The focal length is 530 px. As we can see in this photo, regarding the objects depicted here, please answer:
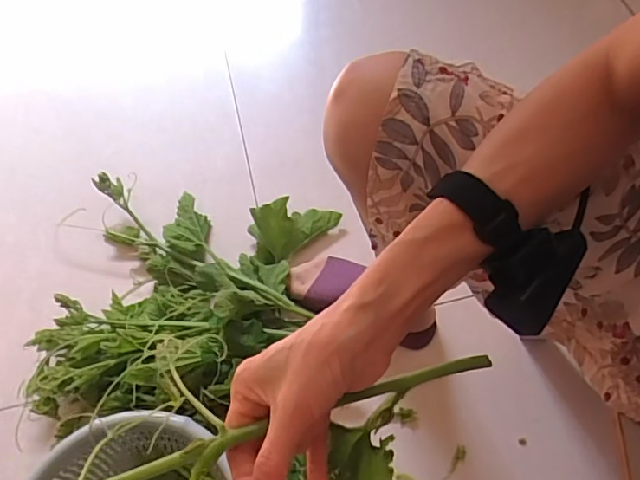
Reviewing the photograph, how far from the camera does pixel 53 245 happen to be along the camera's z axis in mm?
904

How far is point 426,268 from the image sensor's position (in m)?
0.308

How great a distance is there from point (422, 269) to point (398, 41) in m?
1.297

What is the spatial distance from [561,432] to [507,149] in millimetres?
538

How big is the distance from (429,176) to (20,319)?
758 mm

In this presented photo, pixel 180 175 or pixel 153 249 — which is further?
pixel 180 175

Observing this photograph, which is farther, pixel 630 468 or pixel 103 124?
pixel 103 124

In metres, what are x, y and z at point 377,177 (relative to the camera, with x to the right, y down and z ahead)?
(0.043, -0.047, 0.394)

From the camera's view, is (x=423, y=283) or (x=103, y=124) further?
(x=103, y=124)

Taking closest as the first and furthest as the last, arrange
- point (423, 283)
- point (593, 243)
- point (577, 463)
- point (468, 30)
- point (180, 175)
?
1. point (423, 283)
2. point (593, 243)
3. point (577, 463)
4. point (180, 175)
5. point (468, 30)

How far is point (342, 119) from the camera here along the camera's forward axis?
1.220 feet

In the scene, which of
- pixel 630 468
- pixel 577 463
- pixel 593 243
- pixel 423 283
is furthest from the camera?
pixel 577 463

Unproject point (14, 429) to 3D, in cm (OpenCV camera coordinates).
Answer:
(-44.3, 27.4, 75.7)

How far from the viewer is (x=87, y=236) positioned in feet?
2.922

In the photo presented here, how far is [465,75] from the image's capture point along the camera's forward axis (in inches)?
14.54

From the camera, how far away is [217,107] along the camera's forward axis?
1099mm

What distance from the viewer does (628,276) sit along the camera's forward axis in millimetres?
404

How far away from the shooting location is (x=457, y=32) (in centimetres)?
153.0

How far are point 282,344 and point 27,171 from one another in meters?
0.898

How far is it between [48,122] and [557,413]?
1.013 meters

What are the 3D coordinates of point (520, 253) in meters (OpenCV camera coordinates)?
(0.122, 0.008, 0.322)

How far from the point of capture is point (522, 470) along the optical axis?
0.690m

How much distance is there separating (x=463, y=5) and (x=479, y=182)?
4.339 ft
